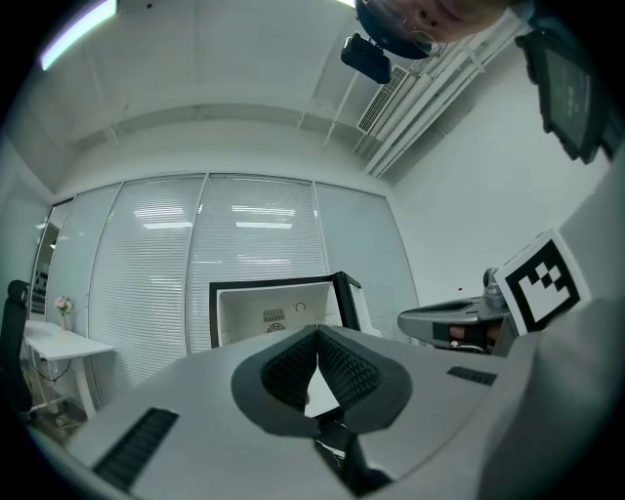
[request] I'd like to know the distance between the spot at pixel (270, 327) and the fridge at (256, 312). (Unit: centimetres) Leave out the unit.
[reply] 8.7
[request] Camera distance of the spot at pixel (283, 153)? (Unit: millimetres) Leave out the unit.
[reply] 1532
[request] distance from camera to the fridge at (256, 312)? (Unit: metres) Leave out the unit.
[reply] 0.552
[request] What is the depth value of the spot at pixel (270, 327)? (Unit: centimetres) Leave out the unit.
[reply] 54.3
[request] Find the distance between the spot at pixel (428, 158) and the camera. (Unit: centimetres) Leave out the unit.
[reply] 146.7
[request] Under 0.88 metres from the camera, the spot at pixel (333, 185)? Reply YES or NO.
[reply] NO.
